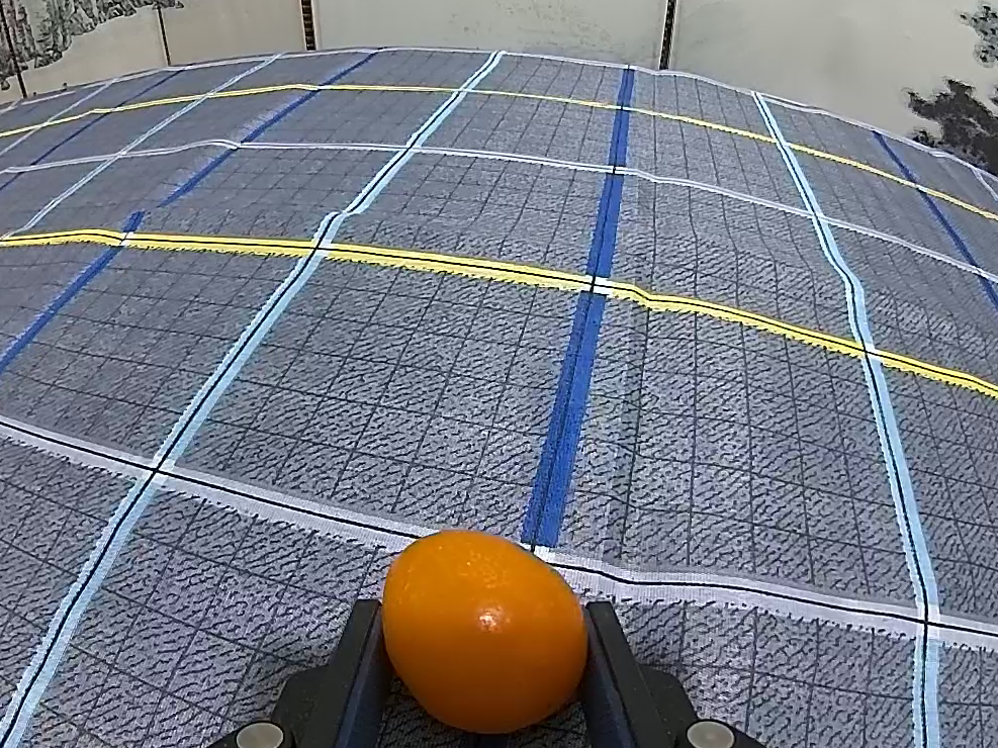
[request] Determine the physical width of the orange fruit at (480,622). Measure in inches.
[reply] 1.3 inches
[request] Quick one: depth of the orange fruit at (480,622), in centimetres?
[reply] 9.7 centimetres
